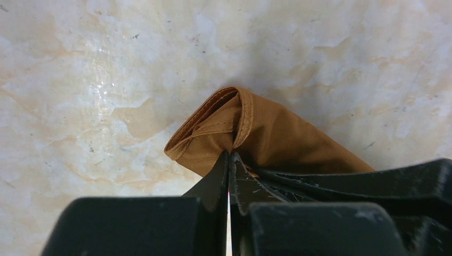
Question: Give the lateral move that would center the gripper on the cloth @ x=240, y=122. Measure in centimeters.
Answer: right 0.7

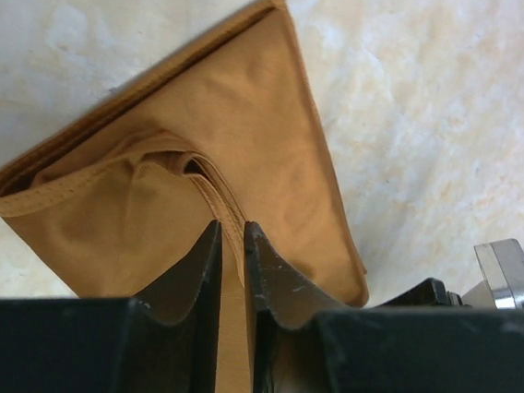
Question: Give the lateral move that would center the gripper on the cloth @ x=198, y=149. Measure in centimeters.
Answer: left 1.7

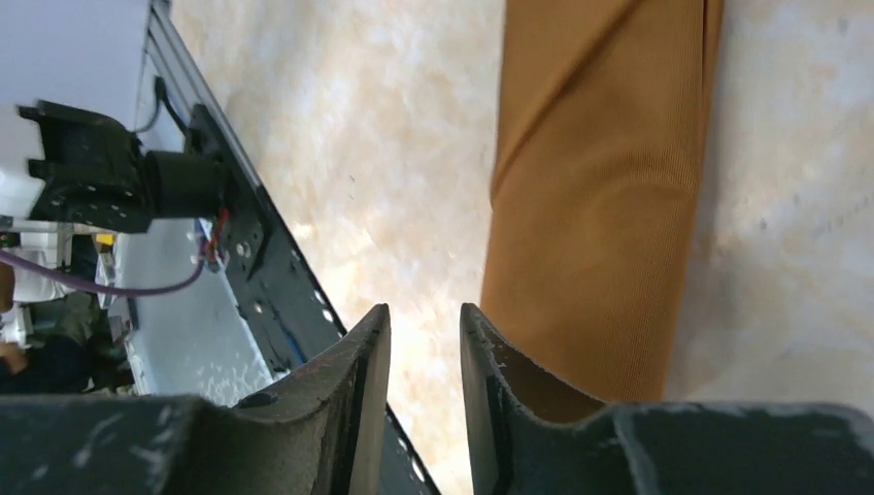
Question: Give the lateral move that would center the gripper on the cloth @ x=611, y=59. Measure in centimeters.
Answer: right 7.0

